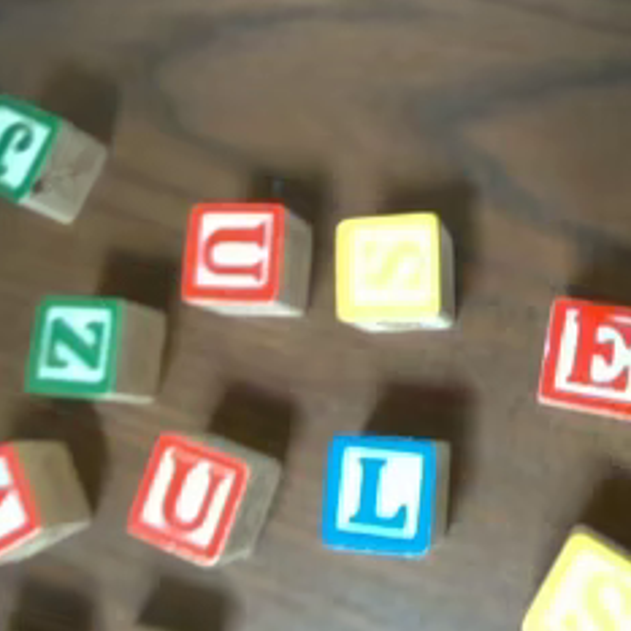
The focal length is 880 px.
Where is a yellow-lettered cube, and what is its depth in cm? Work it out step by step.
Pixel: (394, 247)
Opposite edges: (337, 273), (453, 273)
Apparent span = 453 - 337 = 116 px
Physical span ≈ 3.4 cm
Distance = focal length × physical span / apparent span = 880 × 3.4 / 116 = 25.8 cm
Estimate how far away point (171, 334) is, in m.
0.296
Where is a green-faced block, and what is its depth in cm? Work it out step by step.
Pixel: (98, 339)
Opposite edges: (30, 344), (160, 352)
Apparent span = √((160 - 30)² + (352 - 344)²) = 130 px
Physical span ≈ 3.9 cm
Distance = focal length × physical span / apparent span = 880 × 3.9 / 130 = 26.4 cm
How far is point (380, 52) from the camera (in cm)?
30.2
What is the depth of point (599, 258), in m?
0.273
